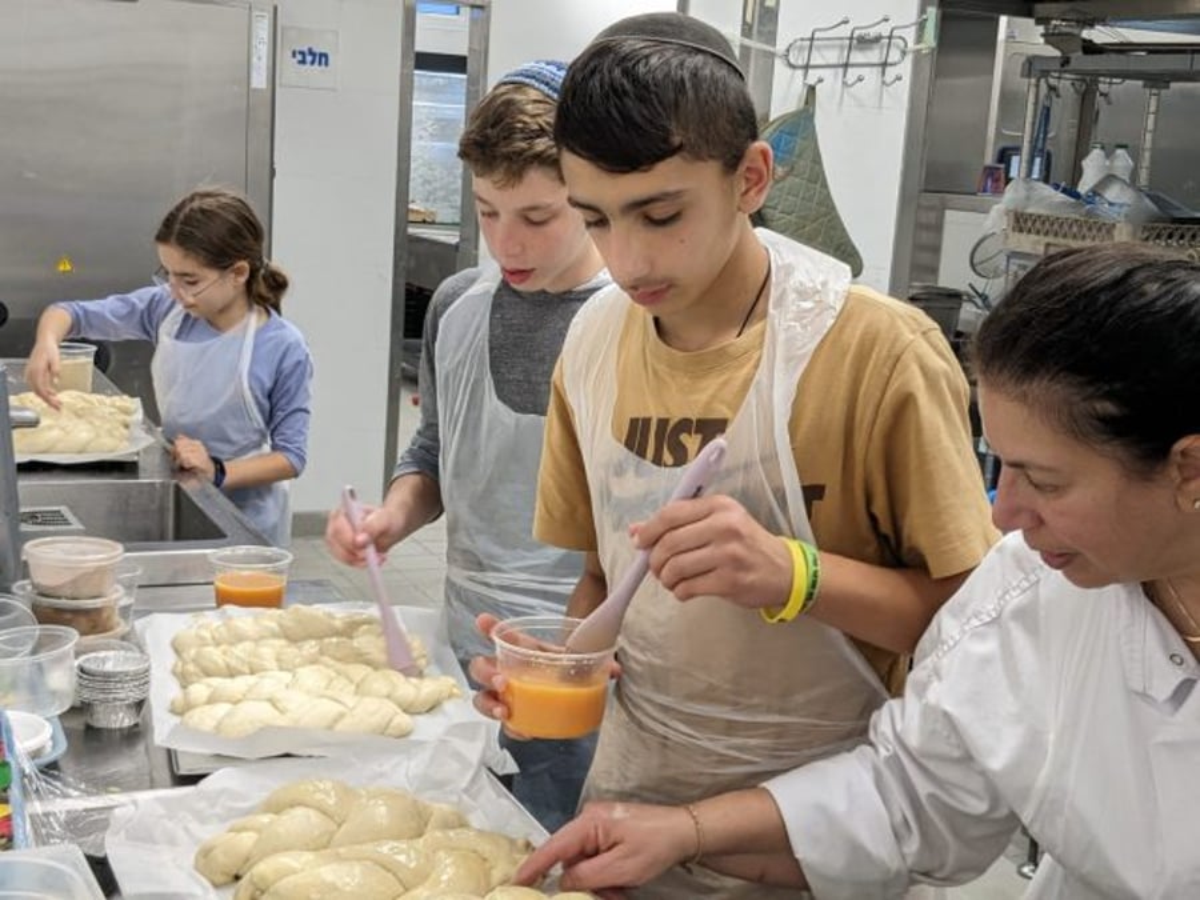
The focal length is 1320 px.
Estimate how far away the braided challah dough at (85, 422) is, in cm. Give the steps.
Edge pixels: (11, 406), (140, 406)
Physical span ≈ 30.4 cm
Span in the image = 140 - 11 = 129 px
Distance = focal length · physical span / span in the image = 1320 · 30.4 / 129 = 311.1 cm
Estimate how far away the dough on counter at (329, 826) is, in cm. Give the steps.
Edge pixels: (194, 867), (435, 806)
Physical span ≈ 26.6 cm
Span in the image = √((435 - 194)² + (867 - 806)²) = 249 px
Distance = focal length · physical span / span in the image = 1320 · 26.6 / 249 = 141.0 cm
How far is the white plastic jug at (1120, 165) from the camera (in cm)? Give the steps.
Edge pixels: (1122, 144), (1122, 180)
Physical span ≈ 9.7 cm
Span in the image = 180 - 144 = 36 px
Distance = focal length · physical span / span in the image = 1320 · 9.7 / 36 = 355.7 cm
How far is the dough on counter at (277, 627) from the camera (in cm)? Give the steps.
Edge pixels: (174, 636), (382, 627)
Physical span ≈ 30.3 cm
Span in the image = √((382 - 174)² + (636 - 627)²) = 208 px
Distance = focal length · physical span / span in the image = 1320 · 30.3 / 208 = 192.3 cm
